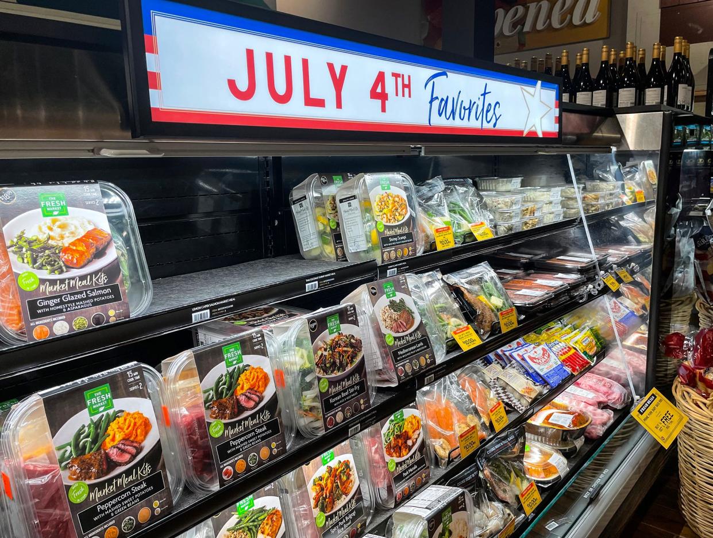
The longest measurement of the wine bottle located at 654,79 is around 0.3 metres.
